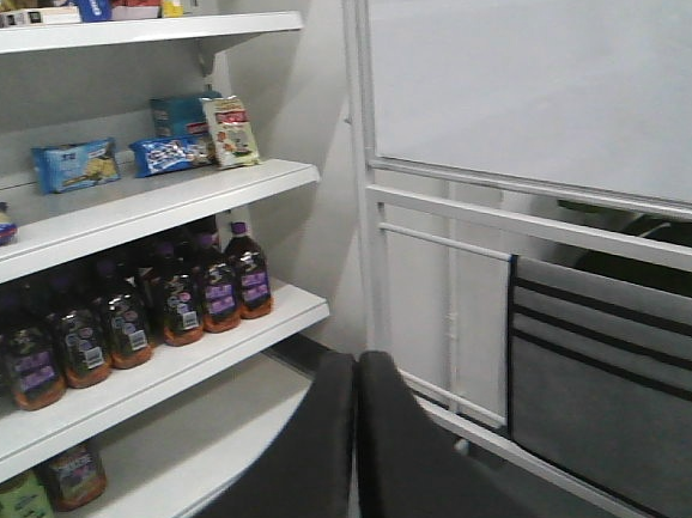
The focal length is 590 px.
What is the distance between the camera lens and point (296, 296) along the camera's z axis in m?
1.343

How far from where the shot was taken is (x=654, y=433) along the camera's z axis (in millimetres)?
687

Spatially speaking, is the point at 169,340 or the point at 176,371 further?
the point at 169,340

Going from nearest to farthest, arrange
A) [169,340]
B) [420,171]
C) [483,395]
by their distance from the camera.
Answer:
[420,171] < [169,340] < [483,395]

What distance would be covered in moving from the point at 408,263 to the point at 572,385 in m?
0.659

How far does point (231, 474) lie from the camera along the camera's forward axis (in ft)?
3.977

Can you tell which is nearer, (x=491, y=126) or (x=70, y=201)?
(x=491, y=126)

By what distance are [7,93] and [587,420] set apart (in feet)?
3.730

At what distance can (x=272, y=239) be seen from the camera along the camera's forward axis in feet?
5.707

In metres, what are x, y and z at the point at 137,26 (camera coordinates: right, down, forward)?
(-0.315, -0.351, 0.895)

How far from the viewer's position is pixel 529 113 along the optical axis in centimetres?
67.4

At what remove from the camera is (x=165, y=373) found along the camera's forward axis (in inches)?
43.08

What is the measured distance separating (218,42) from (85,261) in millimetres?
582

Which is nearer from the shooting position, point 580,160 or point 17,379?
point 580,160

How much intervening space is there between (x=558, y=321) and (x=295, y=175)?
2.064 ft

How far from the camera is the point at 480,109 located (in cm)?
71.7

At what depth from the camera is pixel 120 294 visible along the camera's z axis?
1.083m

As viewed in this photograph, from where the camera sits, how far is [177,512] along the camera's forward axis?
1129mm

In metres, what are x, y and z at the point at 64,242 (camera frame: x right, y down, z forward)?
(-0.420, -0.025, 0.891)

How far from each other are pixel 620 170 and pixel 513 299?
21.9 centimetres

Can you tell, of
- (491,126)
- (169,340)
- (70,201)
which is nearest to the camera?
(491,126)

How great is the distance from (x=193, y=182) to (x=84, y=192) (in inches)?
8.16

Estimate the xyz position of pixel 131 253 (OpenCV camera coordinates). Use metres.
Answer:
(-0.414, -0.011, 1.148)
